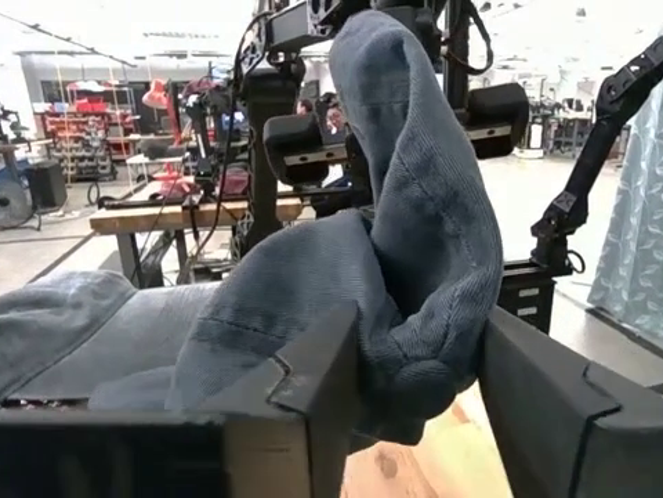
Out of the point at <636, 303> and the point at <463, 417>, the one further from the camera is the point at <636, 303>.
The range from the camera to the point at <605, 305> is 266.1 centimetres.
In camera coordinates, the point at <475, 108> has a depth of 31.2 centimetres.
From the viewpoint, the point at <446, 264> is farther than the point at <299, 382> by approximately 3.8 centimetres.
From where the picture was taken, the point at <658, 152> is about 216.3 centimetres away.
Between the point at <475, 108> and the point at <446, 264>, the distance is 24.4 centimetres.
